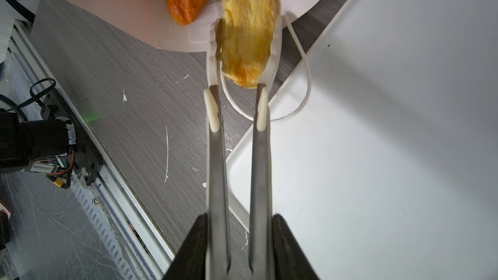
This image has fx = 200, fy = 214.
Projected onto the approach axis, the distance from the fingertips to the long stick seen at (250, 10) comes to fourteen centimetres.
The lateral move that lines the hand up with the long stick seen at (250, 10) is one centimetre to the right.
